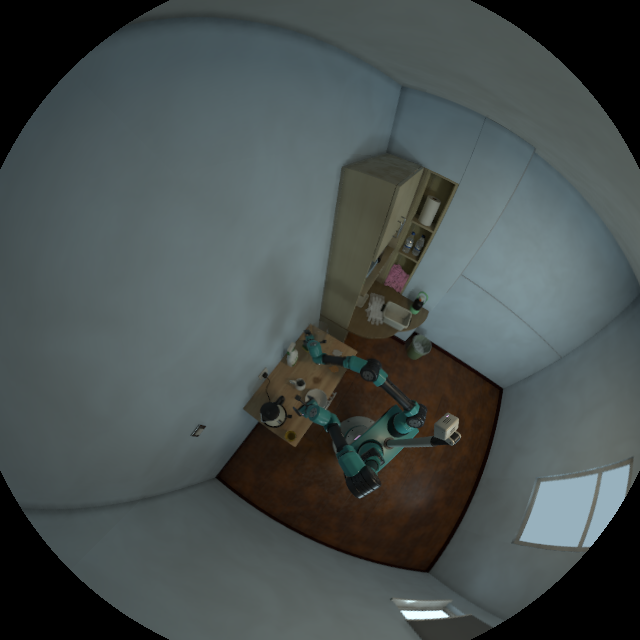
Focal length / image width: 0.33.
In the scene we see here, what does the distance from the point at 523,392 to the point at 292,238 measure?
3.215 m

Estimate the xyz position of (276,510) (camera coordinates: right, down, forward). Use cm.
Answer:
(-43.5, 190.4, 149.6)

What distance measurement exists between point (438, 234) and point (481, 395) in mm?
2371

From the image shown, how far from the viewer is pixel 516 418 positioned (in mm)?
1658

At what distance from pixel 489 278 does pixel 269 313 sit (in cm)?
193.3

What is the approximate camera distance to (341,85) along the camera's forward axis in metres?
0.431

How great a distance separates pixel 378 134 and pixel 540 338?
2.513 m

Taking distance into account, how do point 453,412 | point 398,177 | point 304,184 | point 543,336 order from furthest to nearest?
point 453,412, point 543,336, point 398,177, point 304,184

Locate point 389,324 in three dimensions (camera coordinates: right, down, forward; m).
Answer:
(0.625, 0.040, 1.848)

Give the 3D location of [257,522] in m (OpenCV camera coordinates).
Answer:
(-0.534, 1.731, 1.177)

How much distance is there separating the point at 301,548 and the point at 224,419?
138.6 centimetres

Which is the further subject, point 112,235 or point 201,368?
point 201,368

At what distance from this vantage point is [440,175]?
3.460ft

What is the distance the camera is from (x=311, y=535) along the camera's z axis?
136.1 cm

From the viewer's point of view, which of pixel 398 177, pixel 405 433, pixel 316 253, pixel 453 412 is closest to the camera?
pixel 398 177

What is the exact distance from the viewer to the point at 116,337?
335 mm

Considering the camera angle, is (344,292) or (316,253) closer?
(316,253)

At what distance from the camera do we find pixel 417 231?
65.09 inches

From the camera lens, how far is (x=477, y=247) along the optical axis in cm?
124.9

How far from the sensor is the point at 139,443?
0.500m

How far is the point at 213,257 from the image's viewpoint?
0.526m

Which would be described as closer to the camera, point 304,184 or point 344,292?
point 304,184

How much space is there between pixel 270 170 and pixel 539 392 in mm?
3230
